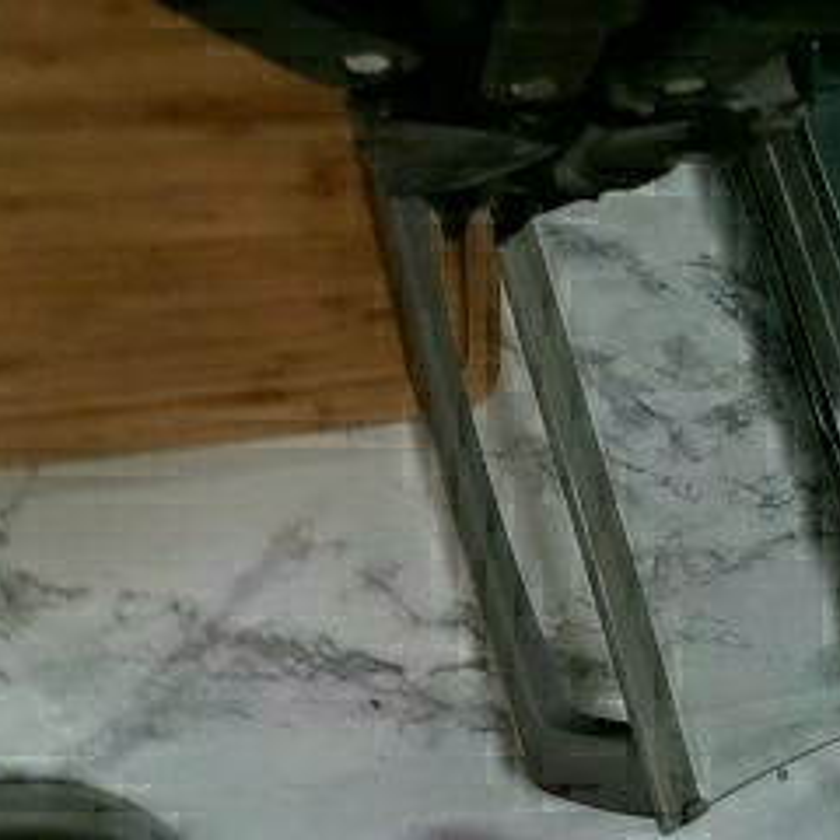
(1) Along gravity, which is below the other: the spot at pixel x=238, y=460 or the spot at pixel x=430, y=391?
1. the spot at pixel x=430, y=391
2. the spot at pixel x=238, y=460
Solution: 2
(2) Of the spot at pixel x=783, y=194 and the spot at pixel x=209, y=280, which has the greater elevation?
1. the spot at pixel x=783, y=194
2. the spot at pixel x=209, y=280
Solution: 1
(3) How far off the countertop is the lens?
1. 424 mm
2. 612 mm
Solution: 1
